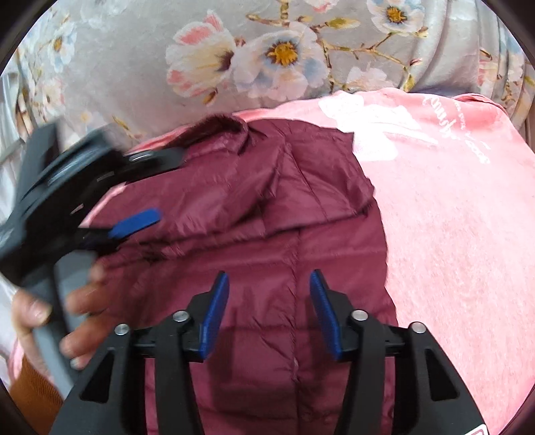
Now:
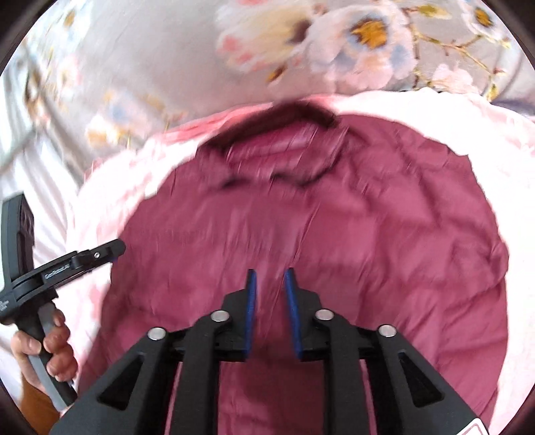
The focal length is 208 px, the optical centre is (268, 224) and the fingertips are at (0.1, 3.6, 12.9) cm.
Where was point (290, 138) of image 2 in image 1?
[213, 143]
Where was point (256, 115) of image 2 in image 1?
[189, 128]
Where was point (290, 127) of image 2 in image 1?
[215, 135]
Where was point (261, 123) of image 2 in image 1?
[194, 134]
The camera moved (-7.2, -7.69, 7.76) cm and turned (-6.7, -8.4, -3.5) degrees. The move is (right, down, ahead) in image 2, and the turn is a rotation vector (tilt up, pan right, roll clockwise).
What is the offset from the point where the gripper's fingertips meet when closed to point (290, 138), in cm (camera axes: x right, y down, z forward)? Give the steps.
Same point in image 1: (213, 143)
Lens distortion: too large to triangulate
Estimated depth: about 27.6 cm
Right of the camera: about 3.0 cm
Down from the camera: about -12.2 cm
Offset = (right, down, depth) - fingertips = (3.0, -12.2, 27.6) - (0.1, 3.6, 12.9) = (2.9, -15.8, 14.7) cm
Between the fingers? no
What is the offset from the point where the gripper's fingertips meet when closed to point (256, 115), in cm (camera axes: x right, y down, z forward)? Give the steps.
Same point in image 1: (189, 128)
Lens distortion: too large to triangulate
Estimated depth: about 27.1 cm
Right of the camera: about -1.8 cm
Down from the camera: about -15.8 cm
Offset = (right, down, depth) - fingertips = (-1.8, -15.8, 27.1) - (0.1, 3.6, 12.9) = (-1.9, -19.4, 14.2) cm
Between the fingers? no
